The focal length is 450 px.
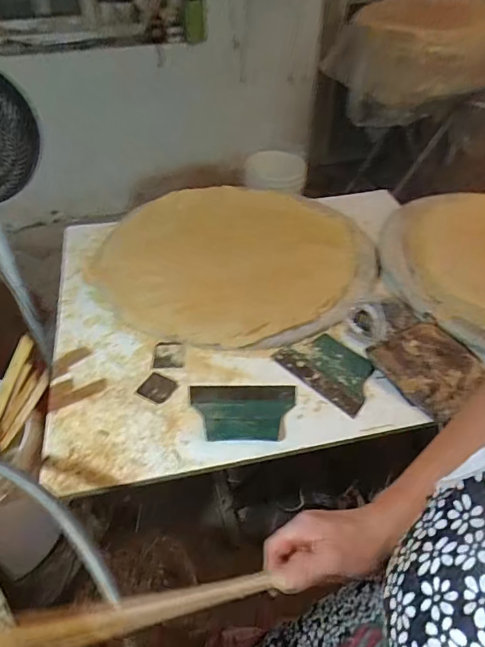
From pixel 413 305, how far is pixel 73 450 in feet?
2.345

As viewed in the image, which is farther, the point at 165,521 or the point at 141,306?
the point at 165,521

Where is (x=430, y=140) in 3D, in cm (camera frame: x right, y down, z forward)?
(87.3, -84.6, 210.6)

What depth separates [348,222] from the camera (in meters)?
1.207

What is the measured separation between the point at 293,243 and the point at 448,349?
0.427m

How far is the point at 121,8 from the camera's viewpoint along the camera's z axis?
6.725 ft

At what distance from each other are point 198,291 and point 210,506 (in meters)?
0.689

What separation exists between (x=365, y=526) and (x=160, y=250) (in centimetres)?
83.2

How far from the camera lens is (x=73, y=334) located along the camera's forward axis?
3.167 ft

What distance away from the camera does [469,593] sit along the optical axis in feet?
0.686

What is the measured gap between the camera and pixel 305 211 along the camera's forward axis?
1209 millimetres

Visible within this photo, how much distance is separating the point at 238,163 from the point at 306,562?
241.1 centimetres

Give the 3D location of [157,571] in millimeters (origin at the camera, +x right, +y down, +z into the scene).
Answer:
(-190, 557, 1019)

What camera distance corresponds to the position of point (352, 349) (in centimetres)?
90.3

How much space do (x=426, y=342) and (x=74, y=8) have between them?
2.151m

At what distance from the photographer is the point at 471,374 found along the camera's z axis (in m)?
0.831

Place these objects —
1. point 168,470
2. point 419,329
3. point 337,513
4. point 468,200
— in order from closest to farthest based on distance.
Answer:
point 337,513
point 168,470
point 419,329
point 468,200

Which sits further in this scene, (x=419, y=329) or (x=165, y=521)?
(x=165, y=521)

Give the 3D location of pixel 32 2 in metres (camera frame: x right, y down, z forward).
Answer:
(-0.908, -1.390, 1.968)

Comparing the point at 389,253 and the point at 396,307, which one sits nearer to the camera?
the point at 396,307

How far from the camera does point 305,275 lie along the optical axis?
1.021 meters

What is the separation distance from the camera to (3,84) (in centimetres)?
95.6

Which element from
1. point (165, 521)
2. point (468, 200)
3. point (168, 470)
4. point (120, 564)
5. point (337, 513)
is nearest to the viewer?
point (337, 513)
